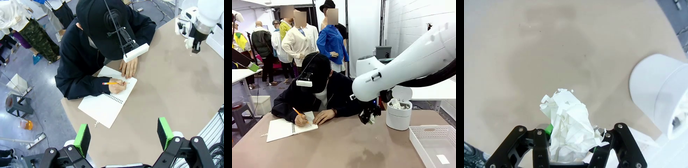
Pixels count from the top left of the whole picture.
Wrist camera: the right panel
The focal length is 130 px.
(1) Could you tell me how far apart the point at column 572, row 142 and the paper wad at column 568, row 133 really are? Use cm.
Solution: 0.9 centimetres
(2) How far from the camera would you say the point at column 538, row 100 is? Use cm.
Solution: 24.3 centimetres
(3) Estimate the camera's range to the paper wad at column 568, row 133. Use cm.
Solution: 10.3 centimetres
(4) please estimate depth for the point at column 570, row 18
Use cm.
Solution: 19.0 centimetres
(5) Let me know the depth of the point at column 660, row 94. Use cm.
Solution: 17.4 centimetres
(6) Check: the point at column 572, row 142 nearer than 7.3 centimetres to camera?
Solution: No
